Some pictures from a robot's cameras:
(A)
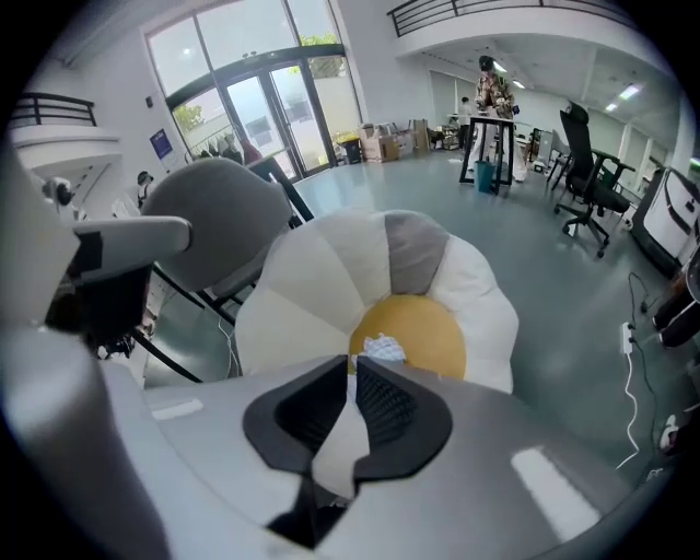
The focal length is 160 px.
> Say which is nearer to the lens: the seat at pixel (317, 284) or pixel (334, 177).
the seat at pixel (317, 284)
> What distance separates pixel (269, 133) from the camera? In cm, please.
214.5 centimetres
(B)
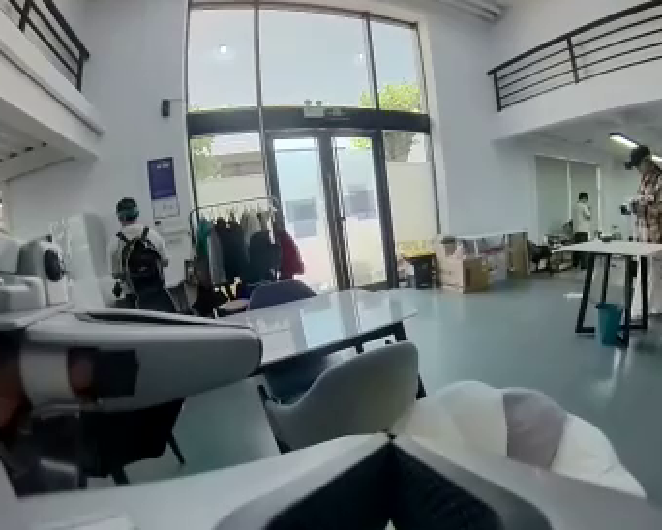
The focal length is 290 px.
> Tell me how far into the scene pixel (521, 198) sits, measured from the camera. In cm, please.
432.3 centimetres
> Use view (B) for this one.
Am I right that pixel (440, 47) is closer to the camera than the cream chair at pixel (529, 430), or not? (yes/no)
no
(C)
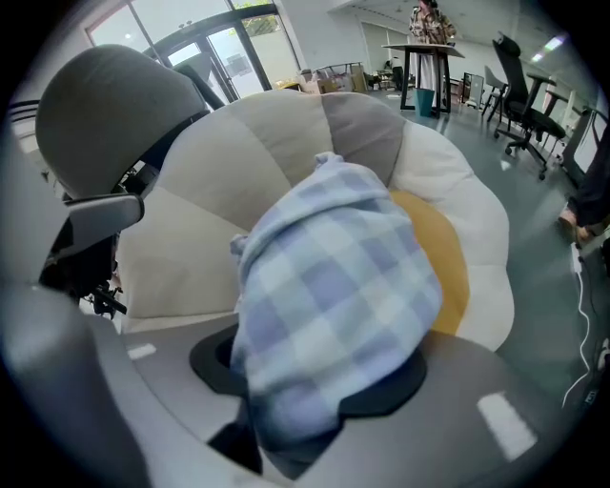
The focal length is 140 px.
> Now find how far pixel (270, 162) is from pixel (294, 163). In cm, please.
5.5 centimetres
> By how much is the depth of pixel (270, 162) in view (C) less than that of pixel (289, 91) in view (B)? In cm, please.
323.2 centimetres
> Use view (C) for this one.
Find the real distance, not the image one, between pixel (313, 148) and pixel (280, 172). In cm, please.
9.6 centimetres
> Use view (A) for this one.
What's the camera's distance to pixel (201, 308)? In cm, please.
107.6 centimetres
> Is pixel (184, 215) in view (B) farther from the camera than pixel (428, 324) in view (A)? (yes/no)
yes
